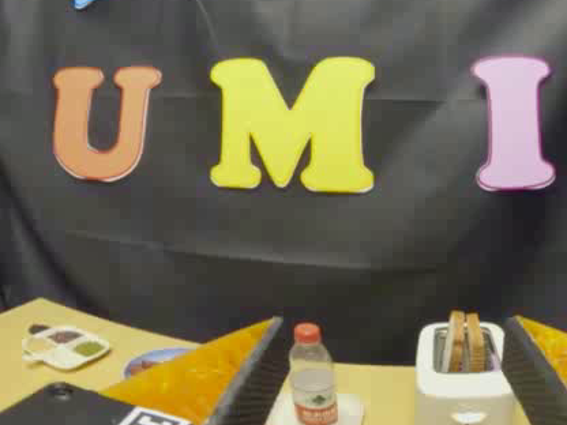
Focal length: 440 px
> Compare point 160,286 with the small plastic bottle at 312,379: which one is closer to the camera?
Going with the small plastic bottle at 312,379.
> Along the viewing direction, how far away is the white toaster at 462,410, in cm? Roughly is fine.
About 42 centimeters from the camera.
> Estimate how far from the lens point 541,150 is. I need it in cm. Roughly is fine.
Roughly 75 centimeters from the viewpoint.
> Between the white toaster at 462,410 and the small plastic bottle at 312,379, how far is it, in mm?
Approximately 187 millimeters.
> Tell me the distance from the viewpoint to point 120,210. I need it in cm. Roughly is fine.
Approximately 100 centimeters.
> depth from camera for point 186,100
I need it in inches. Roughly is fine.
Approximately 37 inches.
